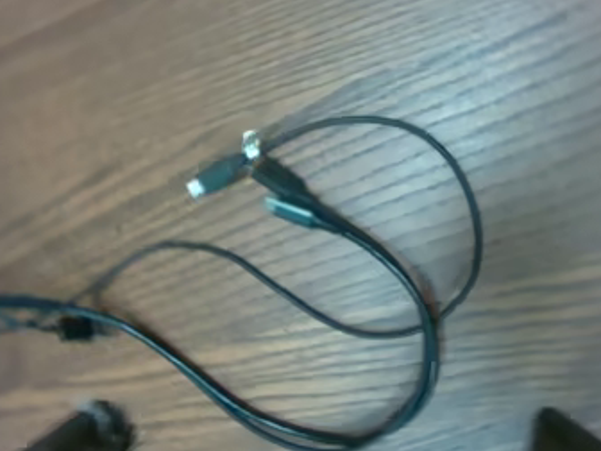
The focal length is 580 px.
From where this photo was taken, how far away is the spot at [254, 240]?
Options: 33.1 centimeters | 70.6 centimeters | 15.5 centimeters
33.1 centimeters
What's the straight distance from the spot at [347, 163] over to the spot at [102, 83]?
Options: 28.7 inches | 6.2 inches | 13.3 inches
6.2 inches
